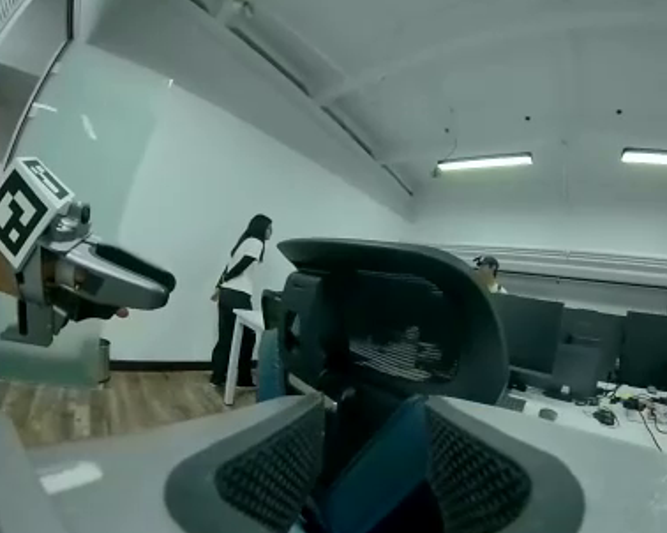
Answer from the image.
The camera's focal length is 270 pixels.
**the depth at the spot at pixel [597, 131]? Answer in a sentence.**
I'd estimate 1.9 m.

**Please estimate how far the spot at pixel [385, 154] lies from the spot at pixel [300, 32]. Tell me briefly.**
Approximately 2.2 m.

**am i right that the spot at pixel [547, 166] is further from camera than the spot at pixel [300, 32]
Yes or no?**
yes

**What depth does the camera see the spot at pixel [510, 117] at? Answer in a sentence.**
The spot at pixel [510, 117] sits about 2.4 m away.

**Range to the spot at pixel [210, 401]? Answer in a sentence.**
I'd say 1.8 m.

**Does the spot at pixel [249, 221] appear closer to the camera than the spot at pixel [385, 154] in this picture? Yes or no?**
yes

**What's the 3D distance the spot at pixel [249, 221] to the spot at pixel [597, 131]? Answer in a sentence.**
I get 3.9 m.

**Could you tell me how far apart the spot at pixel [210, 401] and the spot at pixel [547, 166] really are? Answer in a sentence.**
The distance is about 4.5 m.

